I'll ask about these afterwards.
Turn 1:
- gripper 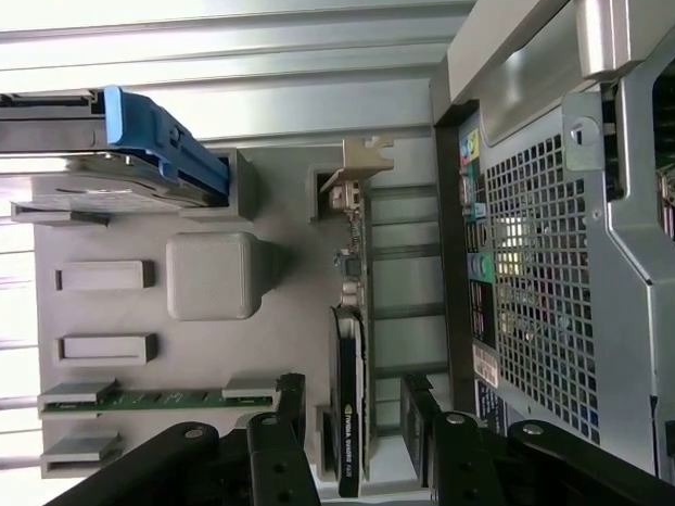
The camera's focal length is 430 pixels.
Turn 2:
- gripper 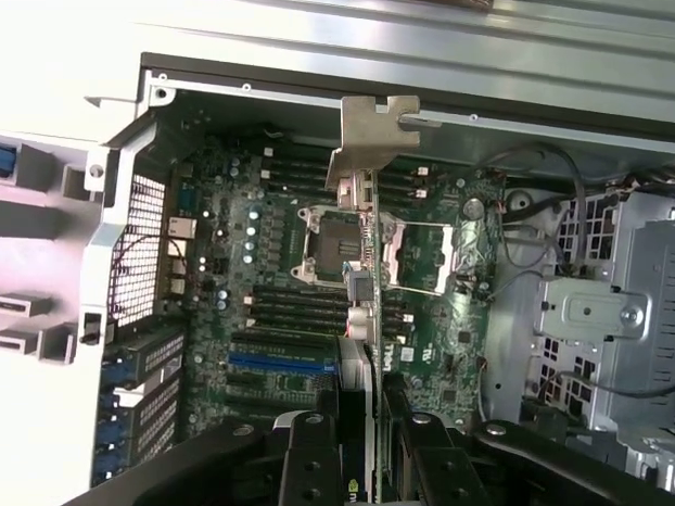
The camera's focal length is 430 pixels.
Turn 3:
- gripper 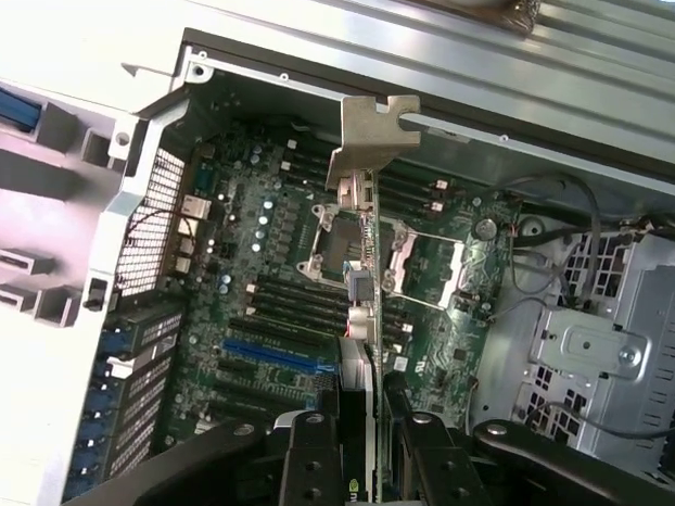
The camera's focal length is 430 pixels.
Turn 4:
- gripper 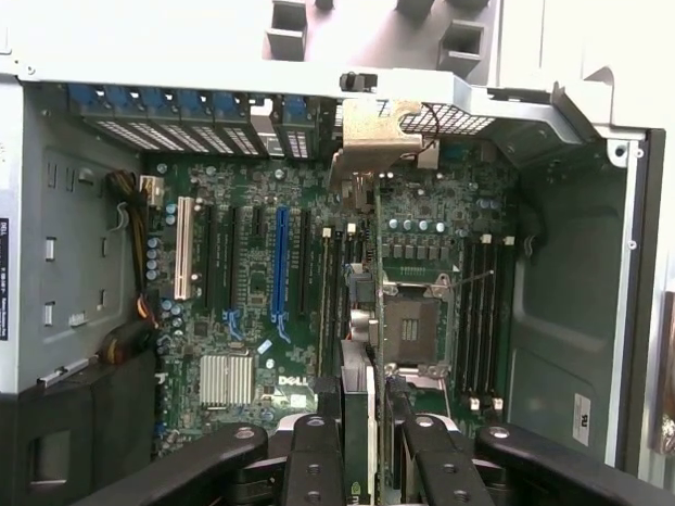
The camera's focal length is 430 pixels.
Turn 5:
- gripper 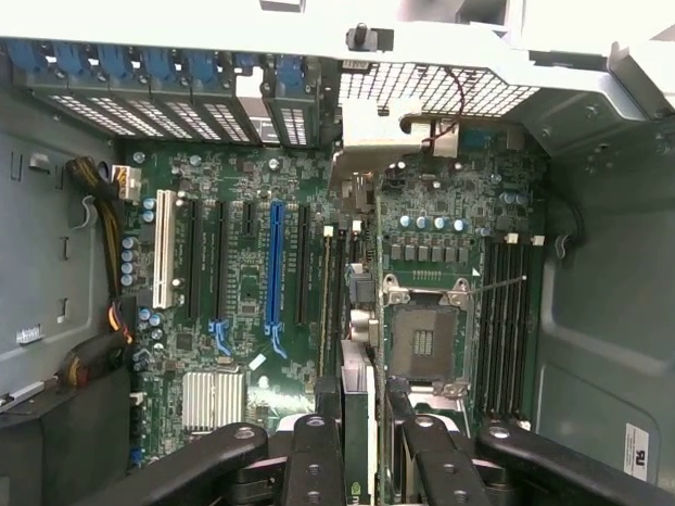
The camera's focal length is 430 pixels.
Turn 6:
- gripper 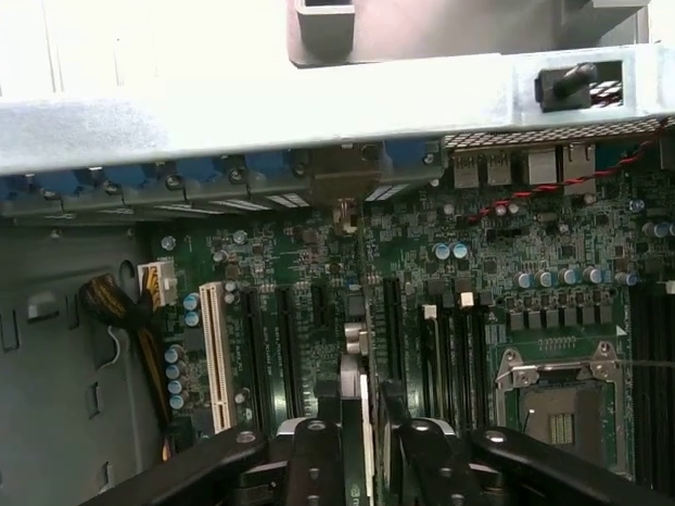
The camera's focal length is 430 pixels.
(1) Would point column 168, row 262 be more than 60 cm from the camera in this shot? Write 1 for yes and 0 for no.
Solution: 0
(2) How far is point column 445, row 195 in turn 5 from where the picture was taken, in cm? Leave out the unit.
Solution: 32.6
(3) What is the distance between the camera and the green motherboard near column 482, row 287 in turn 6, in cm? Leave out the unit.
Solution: 24.5
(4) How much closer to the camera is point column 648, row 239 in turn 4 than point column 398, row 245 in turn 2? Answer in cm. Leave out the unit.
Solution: 16.6
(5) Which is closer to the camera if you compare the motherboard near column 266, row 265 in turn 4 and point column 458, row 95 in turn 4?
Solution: point column 458, row 95 in turn 4
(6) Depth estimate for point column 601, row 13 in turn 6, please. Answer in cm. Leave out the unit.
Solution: 22.1
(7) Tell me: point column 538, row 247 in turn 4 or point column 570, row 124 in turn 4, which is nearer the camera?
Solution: point column 570, row 124 in turn 4
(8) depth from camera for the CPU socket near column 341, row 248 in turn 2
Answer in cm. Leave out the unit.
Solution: 40.4
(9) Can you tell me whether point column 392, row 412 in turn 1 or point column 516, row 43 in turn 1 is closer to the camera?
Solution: point column 516, row 43 in turn 1
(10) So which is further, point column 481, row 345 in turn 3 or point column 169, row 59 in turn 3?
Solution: point column 481, row 345 in turn 3
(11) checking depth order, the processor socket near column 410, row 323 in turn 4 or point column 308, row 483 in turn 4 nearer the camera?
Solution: point column 308, row 483 in turn 4
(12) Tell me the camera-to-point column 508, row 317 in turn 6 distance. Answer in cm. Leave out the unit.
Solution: 24.4
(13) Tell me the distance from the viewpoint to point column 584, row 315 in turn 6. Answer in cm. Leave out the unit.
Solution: 24.1
